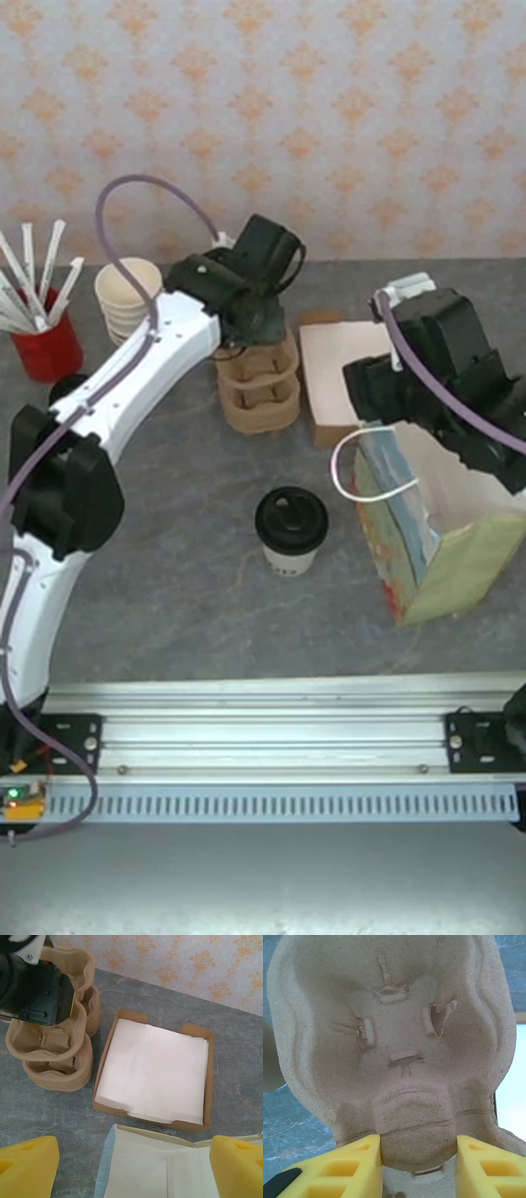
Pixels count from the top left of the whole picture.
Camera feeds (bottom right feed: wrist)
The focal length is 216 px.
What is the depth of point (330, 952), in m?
0.103
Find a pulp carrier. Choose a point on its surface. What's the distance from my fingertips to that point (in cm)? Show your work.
Where the fingertips would meet: pixel (418, 1146), depth ≈ 9.4 cm
Pulp carrier: pixel (390, 1033), depth ≈ 13.2 cm
Forward = object depth - fingertip depth = 13.2 - 9.4 = 3.8 cm
Right of the fingertips ≈ -1.6 cm
Down from the fingertips ≈ -5.5 cm
Total distance = √(forward² + right² + down²) = √(3.8² + (-1.6)² + (-5.5)²) = 6.9 cm
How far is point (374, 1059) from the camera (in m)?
0.127
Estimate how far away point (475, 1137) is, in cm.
9.7
